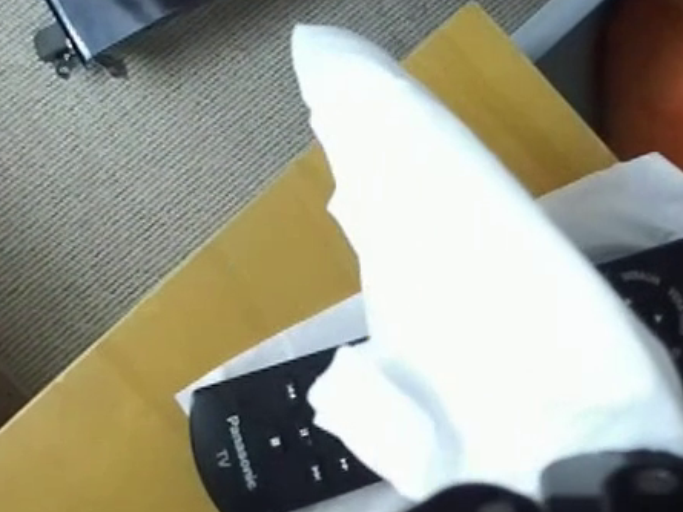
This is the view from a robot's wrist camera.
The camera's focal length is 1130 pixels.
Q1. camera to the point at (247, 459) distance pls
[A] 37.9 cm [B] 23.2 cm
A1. A

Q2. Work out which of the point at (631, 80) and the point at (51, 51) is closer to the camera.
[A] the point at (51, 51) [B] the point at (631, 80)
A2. B

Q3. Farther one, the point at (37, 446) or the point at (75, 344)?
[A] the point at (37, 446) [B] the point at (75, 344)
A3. B

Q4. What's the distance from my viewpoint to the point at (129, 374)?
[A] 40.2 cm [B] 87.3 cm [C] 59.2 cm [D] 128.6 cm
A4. A

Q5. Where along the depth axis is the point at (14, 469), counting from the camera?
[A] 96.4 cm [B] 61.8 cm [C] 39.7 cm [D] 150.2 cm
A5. C

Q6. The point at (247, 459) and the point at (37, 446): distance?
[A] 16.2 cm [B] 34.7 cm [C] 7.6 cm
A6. C

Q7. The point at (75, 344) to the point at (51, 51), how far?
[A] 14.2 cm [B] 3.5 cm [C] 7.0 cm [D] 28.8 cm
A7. D

